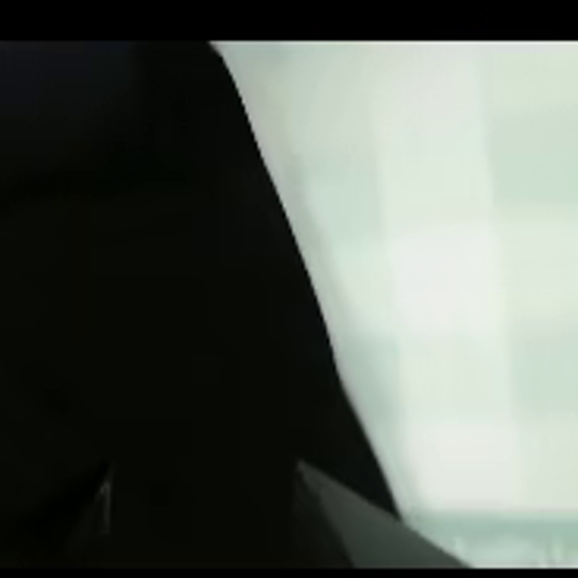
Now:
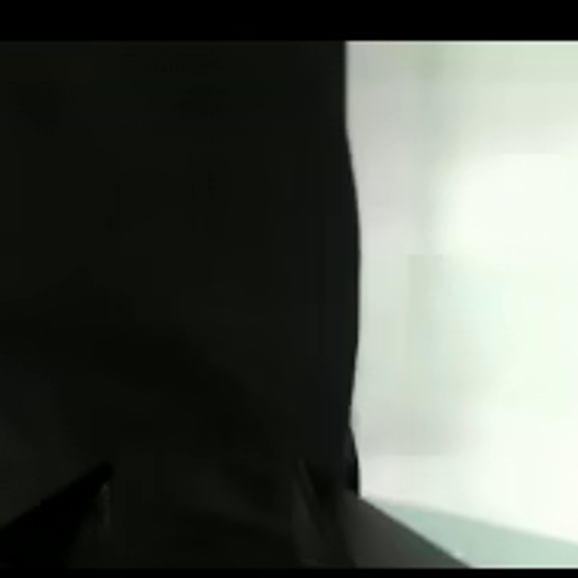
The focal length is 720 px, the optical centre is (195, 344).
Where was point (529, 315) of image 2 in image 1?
[404, 382]
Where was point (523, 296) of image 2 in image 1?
[398, 371]
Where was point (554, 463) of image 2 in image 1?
[442, 484]
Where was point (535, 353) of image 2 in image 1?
[413, 406]
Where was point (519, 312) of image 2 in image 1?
[398, 381]
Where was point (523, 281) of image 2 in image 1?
[395, 361]
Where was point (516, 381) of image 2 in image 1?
[407, 428]
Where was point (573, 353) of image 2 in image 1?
[433, 403]
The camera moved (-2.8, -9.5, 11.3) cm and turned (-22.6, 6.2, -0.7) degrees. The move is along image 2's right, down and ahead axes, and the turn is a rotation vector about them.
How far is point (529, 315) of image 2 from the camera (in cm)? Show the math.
In image 1: (404, 382)
Lens distortion: small
With the camera's turn undone = (404, 382) rotated by (22.6, -6.2, 0.7) degrees = (332, 93)
Parallax in y = 93 - 315 = -222 px
Pixels from centre = 93 - 344 = -251 px
Depth = (focal length * move down - pixels from centre * move ahead) / parallax = (720 * (-9.5) - (-251) * 11.3) / (-222) = (-6840 - (-2836.3)) / (-222) = -4003.7 / (-222) = 18.0 cm
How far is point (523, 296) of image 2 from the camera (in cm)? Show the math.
In image 1: (398, 371)
Lens distortion: small
With the camera's turn undone = (398, 371) rotated by (22.6, -6.2, 0.7) degrees = (327, 80)
Parallax in y = 80 - 296 = -216 px
Pixels from centre = 80 - 344 = -264 px
Depth = (focal length * move down - pixels from centre * move ahead) / parallax = (720 * (-9.5) - (-264) * 11.3) / (-216) = (-6840 - (-2983.2)) / (-216) = -3856.8 / (-216) = 17.9 cm
